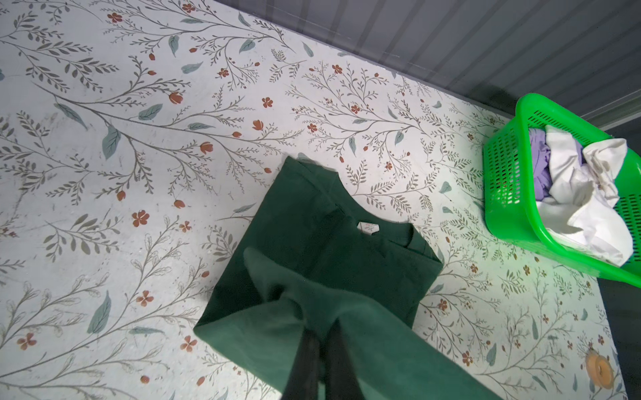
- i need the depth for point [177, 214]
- 25.8 centimetres.
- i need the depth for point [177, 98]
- 29.2 centimetres.
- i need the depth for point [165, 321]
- 23.0 centimetres.
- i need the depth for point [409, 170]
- 38.4 centimetres.
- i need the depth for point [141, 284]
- 23.1 centimetres.
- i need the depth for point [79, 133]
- 24.8 centimetres.
